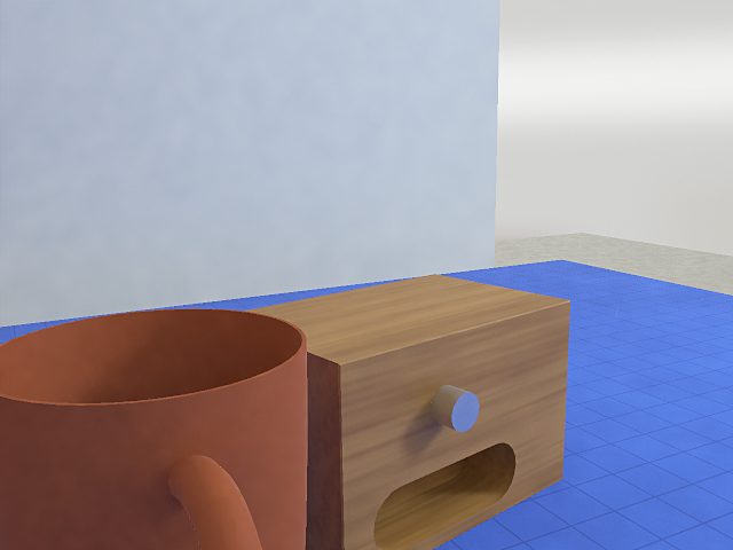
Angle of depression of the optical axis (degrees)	11
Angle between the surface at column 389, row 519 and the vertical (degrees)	90
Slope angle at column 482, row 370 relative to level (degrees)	90
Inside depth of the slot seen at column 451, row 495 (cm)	2.3
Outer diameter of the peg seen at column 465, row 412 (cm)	1.3
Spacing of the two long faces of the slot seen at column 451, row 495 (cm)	2.3
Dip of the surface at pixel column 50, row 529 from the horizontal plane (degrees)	88
